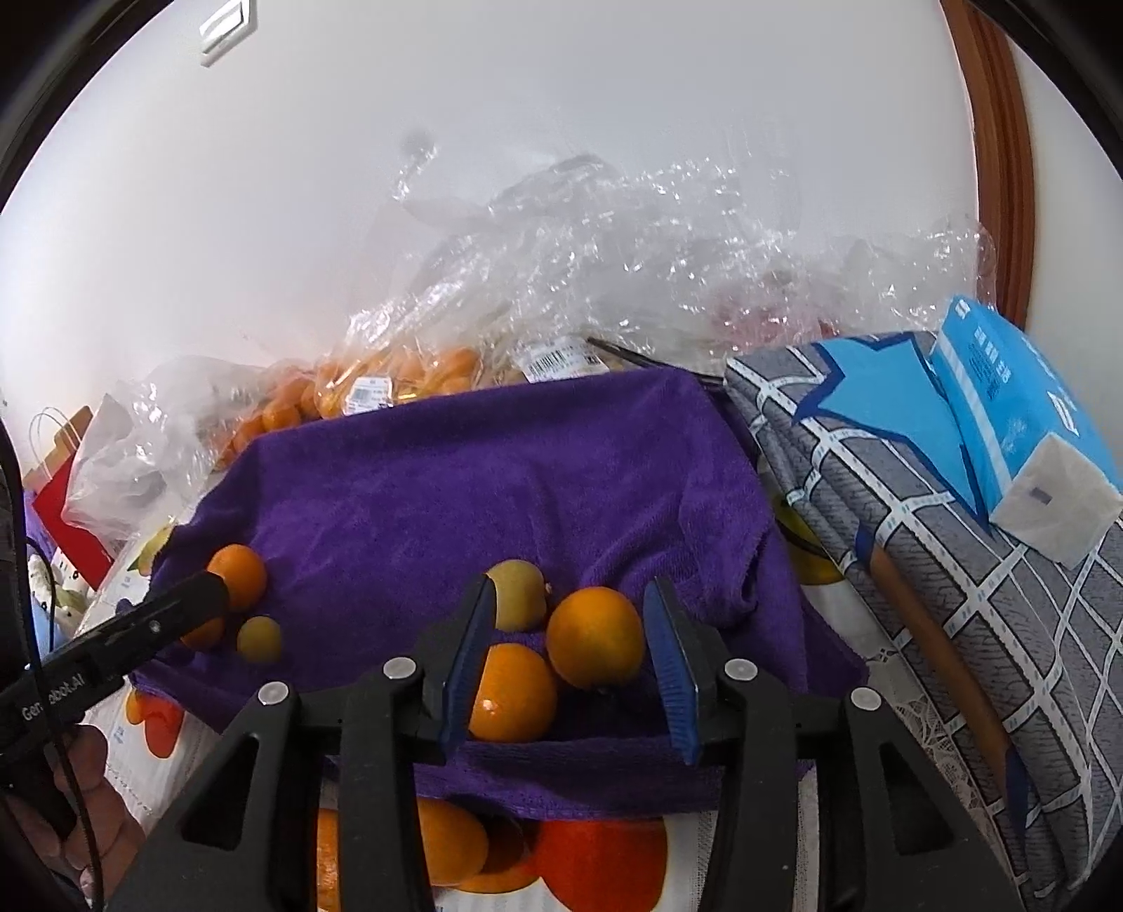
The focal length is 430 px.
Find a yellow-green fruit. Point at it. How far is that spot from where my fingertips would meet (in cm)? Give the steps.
Where the fingertips would meet: at (573, 596), depth ≈ 12.9 cm
Yellow-green fruit: at (520, 587), depth ≈ 15.6 cm
Forward = object depth - fingertip depth = 15.6 - 12.9 = 2.7 cm
Right of the fingertips ≈ -1.9 cm
Down from the fingertips ≈ 0.4 cm
Straight-line distance = sqrt(forward^2 + right^2 + down^2) = sqrt(2.7^2 + (-1.9)^2 + 0.4^2) = 3.3 cm
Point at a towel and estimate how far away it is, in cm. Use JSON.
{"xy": [614, 479], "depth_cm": 22.3}
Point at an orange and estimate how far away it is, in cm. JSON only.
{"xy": [594, 635], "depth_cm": 12.5}
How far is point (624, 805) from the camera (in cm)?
9.6
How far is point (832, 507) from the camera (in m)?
0.154
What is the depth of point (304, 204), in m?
0.310
